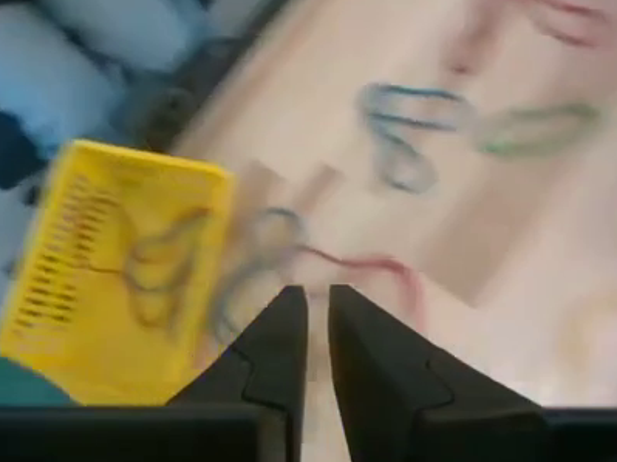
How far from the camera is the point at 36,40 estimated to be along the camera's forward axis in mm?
640

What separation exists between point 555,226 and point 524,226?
1.8 cm

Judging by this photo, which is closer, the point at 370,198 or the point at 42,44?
the point at 370,198

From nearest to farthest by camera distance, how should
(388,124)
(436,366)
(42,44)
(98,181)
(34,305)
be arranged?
(436,366) < (34,305) < (98,181) < (388,124) < (42,44)

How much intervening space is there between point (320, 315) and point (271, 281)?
0.129 ft

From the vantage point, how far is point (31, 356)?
0.995 feet

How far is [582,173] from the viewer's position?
33.5cm

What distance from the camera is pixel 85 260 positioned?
0.335 metres

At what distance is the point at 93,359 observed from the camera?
0.325 meters

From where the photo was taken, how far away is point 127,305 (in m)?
0.333

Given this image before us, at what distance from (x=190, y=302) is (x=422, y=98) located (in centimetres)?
21.1

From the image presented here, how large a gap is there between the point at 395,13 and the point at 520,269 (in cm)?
20.5

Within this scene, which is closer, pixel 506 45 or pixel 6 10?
pixel 506 45

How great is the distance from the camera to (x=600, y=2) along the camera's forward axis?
363mm

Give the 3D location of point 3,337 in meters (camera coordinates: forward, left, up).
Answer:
(0.282, 0.180, -0.063)

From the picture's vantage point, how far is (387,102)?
1.174ft

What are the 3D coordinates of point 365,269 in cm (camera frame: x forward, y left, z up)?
(33.1, -3.6, -2.5)
